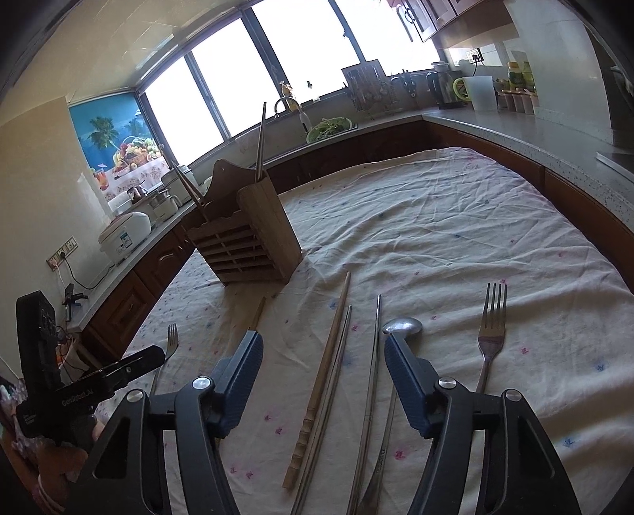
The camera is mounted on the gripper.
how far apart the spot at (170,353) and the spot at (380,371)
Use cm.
about 30.8 centimeters
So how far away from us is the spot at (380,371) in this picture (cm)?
about 18.1 centimeters
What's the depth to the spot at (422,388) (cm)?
about 7.1 centimeters
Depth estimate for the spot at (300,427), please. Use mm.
about 165 millimeters
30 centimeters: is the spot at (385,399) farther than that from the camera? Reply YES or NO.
NO
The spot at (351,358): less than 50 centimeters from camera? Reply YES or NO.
YES
